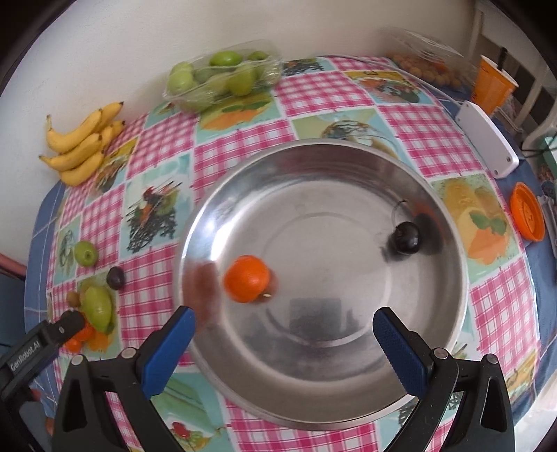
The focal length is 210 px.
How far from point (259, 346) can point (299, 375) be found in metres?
0.041

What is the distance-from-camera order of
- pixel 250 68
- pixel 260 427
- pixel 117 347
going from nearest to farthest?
pixel 260 427, pixel 117 347, pixel 250 68

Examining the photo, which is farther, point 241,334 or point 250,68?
point 250,68

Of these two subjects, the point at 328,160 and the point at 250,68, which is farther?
the point at 250,68

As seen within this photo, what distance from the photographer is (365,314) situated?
158 millimetres

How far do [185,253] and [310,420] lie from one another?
0.159 metres

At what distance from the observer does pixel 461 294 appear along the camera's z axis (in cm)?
11.8

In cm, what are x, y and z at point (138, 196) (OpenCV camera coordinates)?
(-19.3, -6.5, 23.4)

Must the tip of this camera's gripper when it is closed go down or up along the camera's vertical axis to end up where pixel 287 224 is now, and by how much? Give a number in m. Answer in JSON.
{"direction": "up", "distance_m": 0.055}

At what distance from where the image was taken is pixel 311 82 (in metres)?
0.262

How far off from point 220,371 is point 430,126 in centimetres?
36.2

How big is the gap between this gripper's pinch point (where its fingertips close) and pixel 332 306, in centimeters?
5.4

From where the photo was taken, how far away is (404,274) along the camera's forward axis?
161 millimetres

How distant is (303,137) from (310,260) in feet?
0.467

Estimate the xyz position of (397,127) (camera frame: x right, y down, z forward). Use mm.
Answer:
(145, -148, 211)

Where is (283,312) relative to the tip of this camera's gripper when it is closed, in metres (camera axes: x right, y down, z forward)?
(-0.001, 0.018, 0.039)

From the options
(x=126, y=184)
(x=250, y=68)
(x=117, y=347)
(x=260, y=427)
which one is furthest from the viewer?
(x=126, y=184)

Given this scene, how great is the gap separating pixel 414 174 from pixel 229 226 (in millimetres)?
173

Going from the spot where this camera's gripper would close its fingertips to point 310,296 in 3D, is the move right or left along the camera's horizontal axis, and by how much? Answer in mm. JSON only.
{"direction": "right", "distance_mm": 22}

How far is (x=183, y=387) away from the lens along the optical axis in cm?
15.5

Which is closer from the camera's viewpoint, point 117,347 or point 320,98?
point 117,347

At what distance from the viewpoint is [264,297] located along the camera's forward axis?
17.3 cm

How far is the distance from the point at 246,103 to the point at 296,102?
74 mm

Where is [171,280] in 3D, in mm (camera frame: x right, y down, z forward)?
(-111, 35, 191)

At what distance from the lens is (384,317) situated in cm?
9.3

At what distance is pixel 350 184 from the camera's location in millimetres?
190

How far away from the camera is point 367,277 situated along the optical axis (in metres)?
0.167
